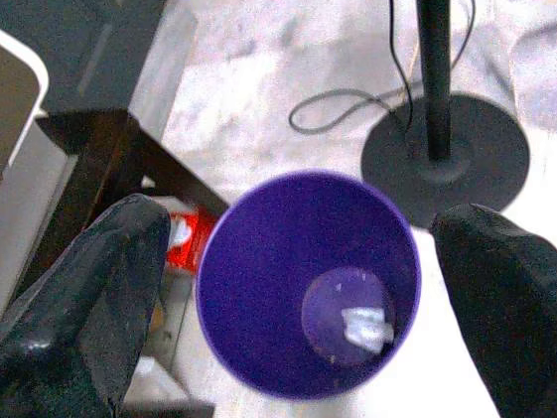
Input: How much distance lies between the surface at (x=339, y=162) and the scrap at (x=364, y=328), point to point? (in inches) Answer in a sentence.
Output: The real-world distance between the surface at (x=339, y=162) and the scrap at (x=364, y=328) is approximately 13.5in.
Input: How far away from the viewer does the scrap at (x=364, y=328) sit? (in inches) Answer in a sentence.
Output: Relative to the camera, the scrap at (x=364, y=328) sits at a depth of 27.1in.
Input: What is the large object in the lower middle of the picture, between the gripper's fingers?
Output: A round purple bin
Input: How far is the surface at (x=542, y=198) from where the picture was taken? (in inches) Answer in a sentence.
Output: The camera sees the surface at (x=542, y=198) at a depth of 27.3in.
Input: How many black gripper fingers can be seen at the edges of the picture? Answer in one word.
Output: Two
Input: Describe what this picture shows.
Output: A gripper's dark fingers are on either side of an open purple container with a small white piece inside, on a pale floor near a black stand with a round base and a dark wooden piece of furniture.
